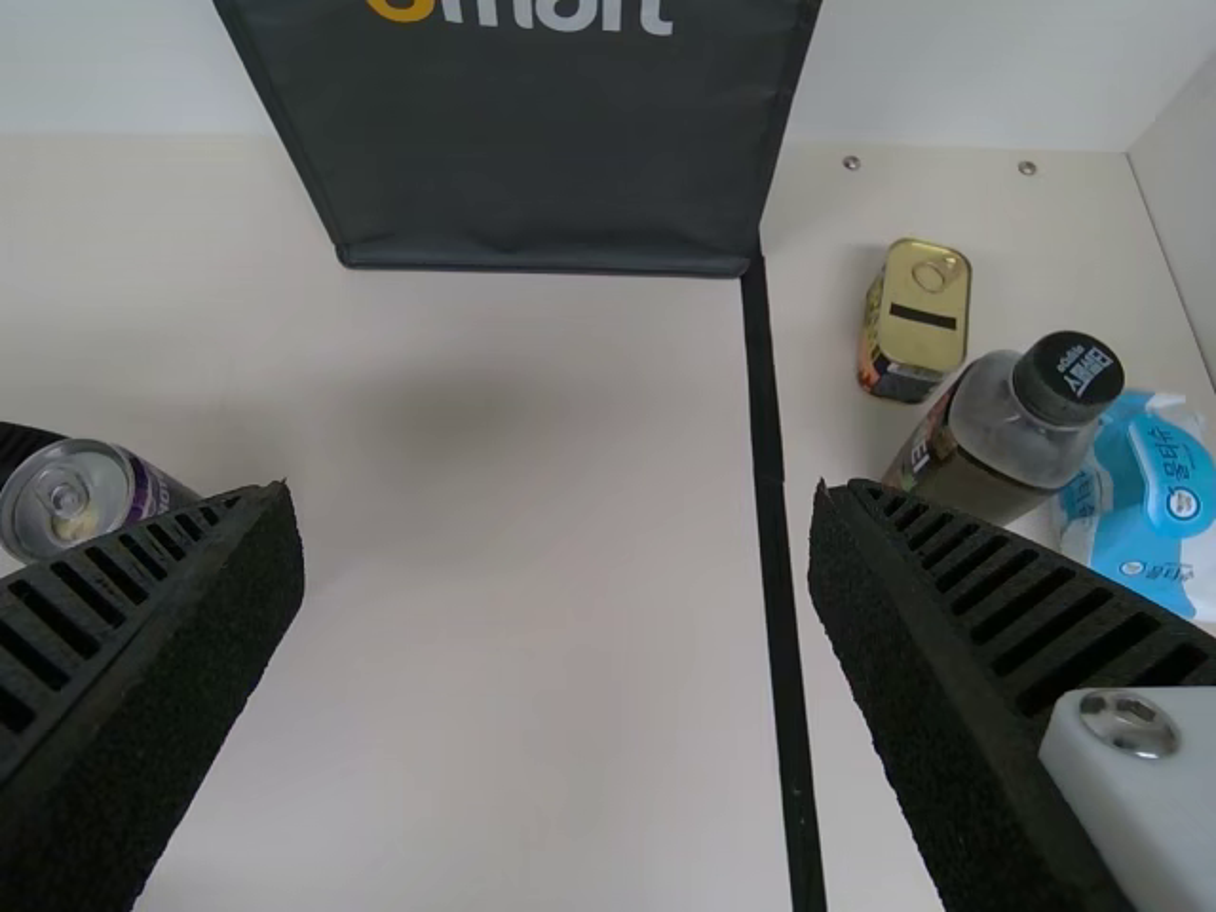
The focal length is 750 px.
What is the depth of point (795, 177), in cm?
57.6
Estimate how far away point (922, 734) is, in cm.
7.7
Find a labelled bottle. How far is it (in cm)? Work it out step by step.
Location: (1002, 441)
Endpoints: (955, 383), (1073, 474)
Span in the image = √((1073 - 955)² + (474 - 383)²) = 149 px
Real span ≈ 6.6 cm
Distance = focal length · real span / span in the image = 750 · 6.6 / 149 = 33.2 cm
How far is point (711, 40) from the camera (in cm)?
37.7
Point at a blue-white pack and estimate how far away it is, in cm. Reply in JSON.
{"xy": [1133, 517], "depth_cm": 40.7}
